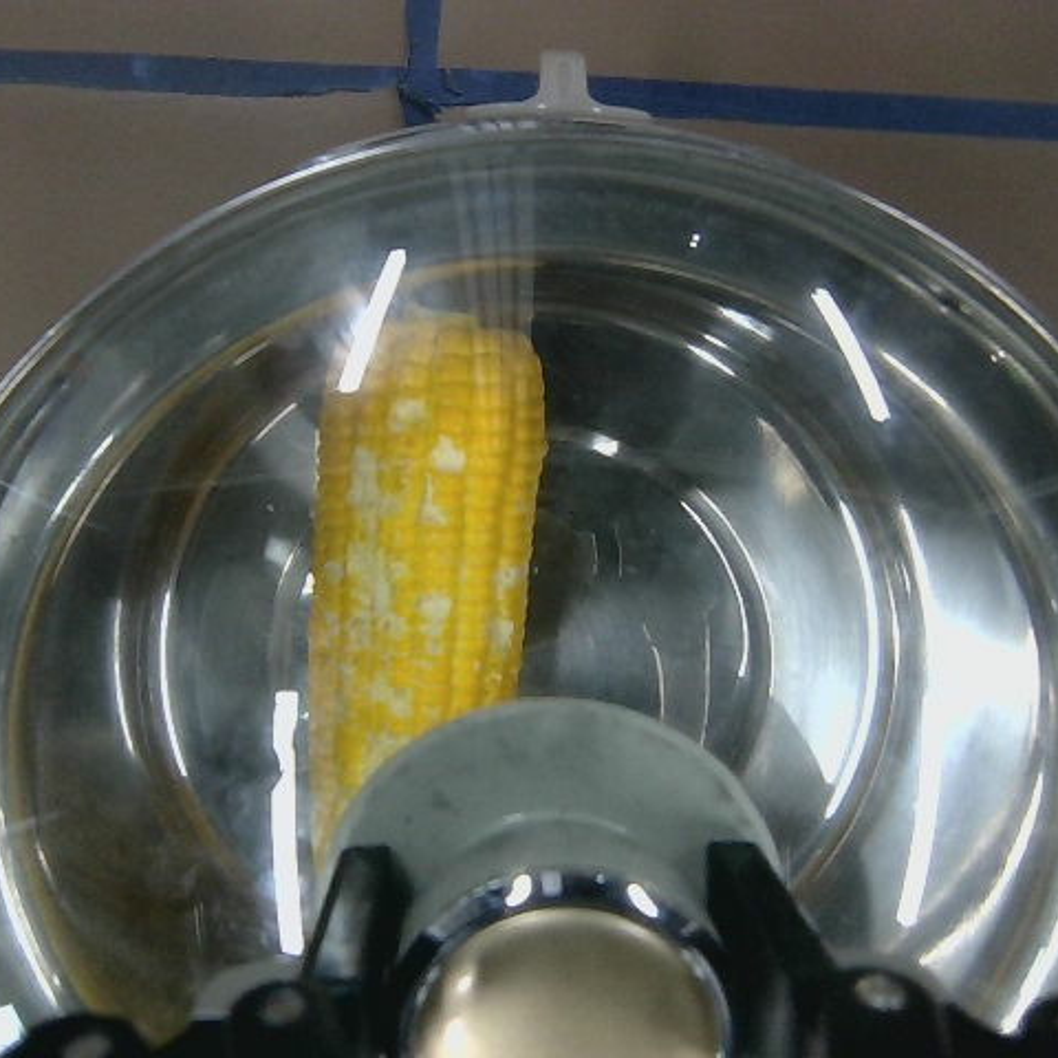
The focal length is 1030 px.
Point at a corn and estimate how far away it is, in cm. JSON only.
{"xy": [430, 457], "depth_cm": 21.0}
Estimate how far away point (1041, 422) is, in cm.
18.3
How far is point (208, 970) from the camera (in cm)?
23.5
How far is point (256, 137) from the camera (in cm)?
29.0
